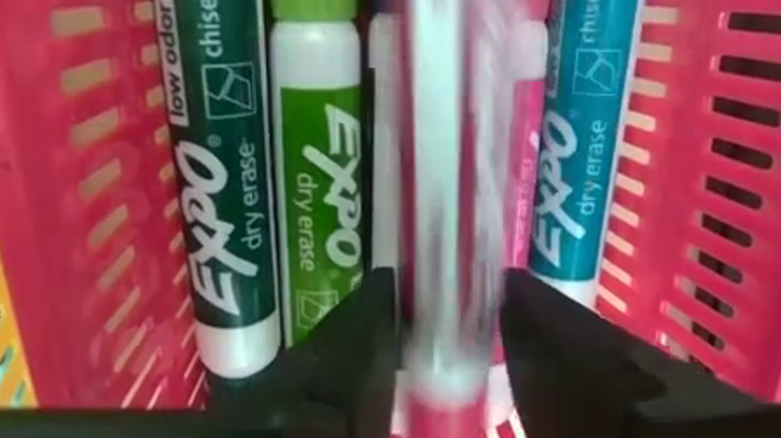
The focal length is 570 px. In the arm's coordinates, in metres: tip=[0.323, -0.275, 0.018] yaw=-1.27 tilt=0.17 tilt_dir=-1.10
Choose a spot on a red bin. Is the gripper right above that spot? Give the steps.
Red bin: at (705, 134)
Where the gripper would land: (447, 285)
Offset right in the picture ≈ 0.047 m
Offset up in the picture ≈ 0.028 m
Picture right, in the arm's axes = (cos(yaw), sin(yaw)) = (cos(-1.27), sin(-1.27)) = (0.296, -0.955)
Picture up, in the arm's axes = (-sin(yaw), cos(yaw)) = (0.955, 0.296)
Move = offset right × picture right + offset up × picture up = 0.047 × (0.296, -0.955) + 0.028 × (0.955, 0.296) = (0.041, -0.037) m
Target = tip + move = (0.323, -0.275) + (0.041, -0.037) = (0.364, -0.312) m
Distance to move = √(0.041² + (-0.037)²) = 0.055 m
Lined up (within 0.02 m)? 0.055 ≥ 0.02, so no
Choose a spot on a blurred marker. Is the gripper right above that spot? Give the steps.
Blurred marker: at (447, 186)
Where the gripper would land: (447, 285)
Offset right in the picture ≈ -0.003 m
Offset up in the picture ≈ 0.022 m
Picture right, in the arm's axes = (cos(yaw), sin(yaw)) = (cos(-1.27), sin(-1.27)) = (0.296, -0.955)
Picture up, in the arm's axes = (-sin(yaw), cos(yaw)) = (0.955, 0.296)
Move = offset right × picture right + offset up × picture up = -0.003 × (0.296, -0.955) + 0.022 × (0.955, 0.296) = (0.020, 0.009) m
Target = tip + move = (0.323, -0.275) + (0.020, 0.009) = (0.343, -0.266) m
Distance to move = √(0.020² + 0.009²) = 0.022 m
Lined up (within 0.02 m)? 0.022 ≥ 0.02, so no
